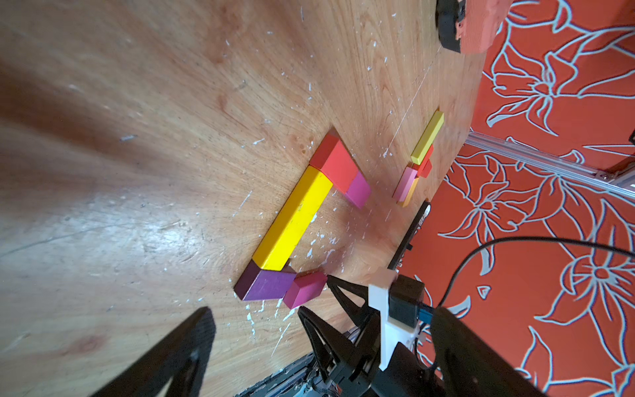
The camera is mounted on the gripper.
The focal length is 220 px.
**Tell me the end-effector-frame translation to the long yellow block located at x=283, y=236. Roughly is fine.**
Left: 0.03 m; down: 0.03 m; forward: 0.09 m.

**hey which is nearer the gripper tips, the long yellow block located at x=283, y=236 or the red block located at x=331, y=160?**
The long yellow block.

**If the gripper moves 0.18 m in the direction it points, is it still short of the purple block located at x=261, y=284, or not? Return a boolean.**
False

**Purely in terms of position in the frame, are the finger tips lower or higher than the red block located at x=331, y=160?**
Lower.

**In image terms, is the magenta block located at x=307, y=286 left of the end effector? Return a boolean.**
True

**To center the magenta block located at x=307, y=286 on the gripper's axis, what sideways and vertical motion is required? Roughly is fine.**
Left: 0.02 m; down: 0.12 m.

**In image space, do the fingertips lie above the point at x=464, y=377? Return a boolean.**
True.

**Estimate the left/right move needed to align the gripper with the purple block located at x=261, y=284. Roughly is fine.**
Left: 0.05 m.

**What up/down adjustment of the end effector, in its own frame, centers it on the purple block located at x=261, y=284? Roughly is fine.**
Down: 0.06 m.

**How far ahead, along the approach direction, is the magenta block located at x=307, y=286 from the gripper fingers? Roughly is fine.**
~0.12 m.

